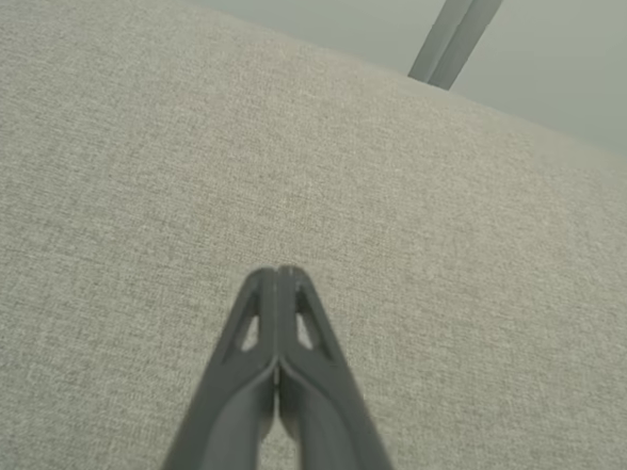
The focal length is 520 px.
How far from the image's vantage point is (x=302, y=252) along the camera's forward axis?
0.21 meters

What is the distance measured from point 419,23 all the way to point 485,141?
37.1 cm

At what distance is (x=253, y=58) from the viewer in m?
0.33

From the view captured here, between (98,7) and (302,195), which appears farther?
(98,7)

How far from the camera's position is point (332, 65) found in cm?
36.9

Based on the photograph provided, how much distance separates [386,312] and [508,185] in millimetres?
147

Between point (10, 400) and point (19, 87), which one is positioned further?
point (19, 87)

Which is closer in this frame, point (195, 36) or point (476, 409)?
point (476, 409)

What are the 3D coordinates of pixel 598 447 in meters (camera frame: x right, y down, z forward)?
(0.106, 0.079, 0.201)

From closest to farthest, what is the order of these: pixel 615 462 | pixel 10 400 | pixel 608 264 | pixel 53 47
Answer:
pixel 10 400 < pixel 615 462 < pixel 53 47 < pixel 608 264

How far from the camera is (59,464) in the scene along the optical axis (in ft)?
0.43

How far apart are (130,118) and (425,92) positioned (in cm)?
23.8

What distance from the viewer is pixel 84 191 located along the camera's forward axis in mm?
195

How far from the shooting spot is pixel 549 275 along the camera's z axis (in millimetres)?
263

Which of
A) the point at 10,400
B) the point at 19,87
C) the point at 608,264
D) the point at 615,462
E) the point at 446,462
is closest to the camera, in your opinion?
the point at 10,400

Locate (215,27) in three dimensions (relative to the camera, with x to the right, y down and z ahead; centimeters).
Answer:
(-6.5, -13.8, 34.5)

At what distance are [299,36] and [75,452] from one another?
62.5 centimetres

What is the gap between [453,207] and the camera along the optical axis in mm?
277

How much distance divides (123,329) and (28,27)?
19.6 cm

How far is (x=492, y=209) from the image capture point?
28.9 centimetres

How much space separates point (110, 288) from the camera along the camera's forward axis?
0.560 feet

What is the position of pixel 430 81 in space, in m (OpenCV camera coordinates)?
(0.154, -0.205, 0.725)

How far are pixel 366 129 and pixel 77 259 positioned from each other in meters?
0.19
